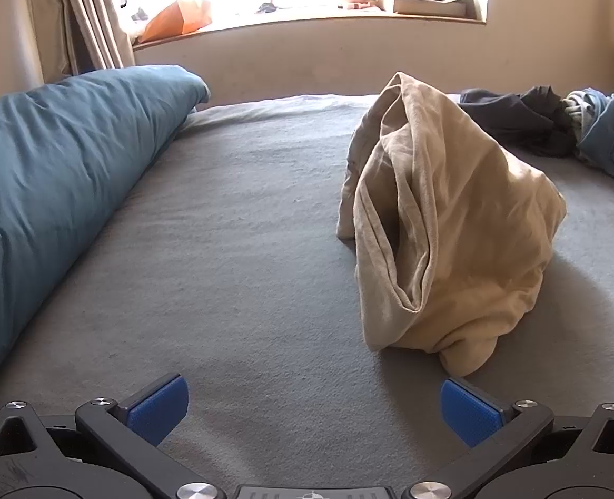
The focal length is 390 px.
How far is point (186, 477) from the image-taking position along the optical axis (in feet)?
0.213

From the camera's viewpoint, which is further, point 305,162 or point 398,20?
point 398,20

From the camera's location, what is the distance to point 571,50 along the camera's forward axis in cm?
126.3

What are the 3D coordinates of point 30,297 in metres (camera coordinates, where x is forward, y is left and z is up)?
(0.332, 0.287, -0.044)

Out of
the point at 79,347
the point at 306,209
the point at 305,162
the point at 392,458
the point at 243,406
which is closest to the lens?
the point at 392,458

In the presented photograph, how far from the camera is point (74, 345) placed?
0.344m

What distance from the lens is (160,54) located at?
1.333 m

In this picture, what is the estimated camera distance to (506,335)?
33.4 centimetres

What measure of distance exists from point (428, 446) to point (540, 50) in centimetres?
169.3

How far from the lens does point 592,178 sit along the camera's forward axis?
21.59 inches

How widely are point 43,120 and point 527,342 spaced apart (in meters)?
0.645

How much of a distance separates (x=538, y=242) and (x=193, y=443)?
36.8cm

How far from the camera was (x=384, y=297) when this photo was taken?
25.1 cm

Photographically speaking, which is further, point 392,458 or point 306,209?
point 306,209

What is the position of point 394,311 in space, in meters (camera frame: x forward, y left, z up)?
(0.240, -0.055, -0.038)

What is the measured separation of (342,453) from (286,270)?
0.200 metres

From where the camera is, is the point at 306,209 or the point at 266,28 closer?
the point at 306,209

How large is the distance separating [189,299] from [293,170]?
10.45 inches

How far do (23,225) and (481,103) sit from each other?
0.679 meters

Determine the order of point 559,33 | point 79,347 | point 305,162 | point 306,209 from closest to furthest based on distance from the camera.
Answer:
point 79,347, point 306,209, point 305,162, point 559,33

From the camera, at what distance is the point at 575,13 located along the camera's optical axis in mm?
1160

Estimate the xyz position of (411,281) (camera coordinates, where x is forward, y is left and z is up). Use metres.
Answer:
(0.242, -0.066, -0.020)

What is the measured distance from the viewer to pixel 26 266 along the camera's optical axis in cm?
32.6
